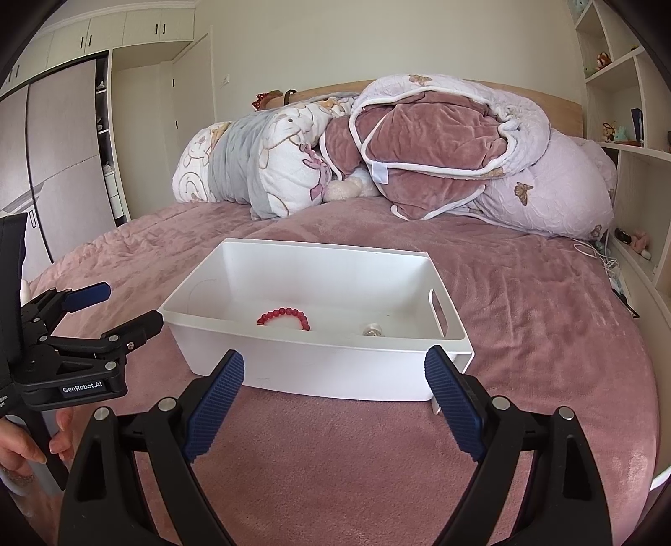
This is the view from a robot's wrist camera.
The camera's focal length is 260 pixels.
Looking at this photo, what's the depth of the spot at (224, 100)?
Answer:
The spot at (224, 100) sits about 159.7 centimetres away.
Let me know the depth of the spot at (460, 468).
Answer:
The depth is 16.3 centimetres.
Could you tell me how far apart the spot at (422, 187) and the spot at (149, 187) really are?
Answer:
Just about 278.5 centimetres.
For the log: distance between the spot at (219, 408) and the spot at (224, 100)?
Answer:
My estimate is 230.9 centimetres.
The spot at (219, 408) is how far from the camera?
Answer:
I'd say 8.2 centimetres.
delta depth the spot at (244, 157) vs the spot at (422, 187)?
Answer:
Around 16.5 centimetres deeper.
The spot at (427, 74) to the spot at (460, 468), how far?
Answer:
It's about 86.8 centimetres.
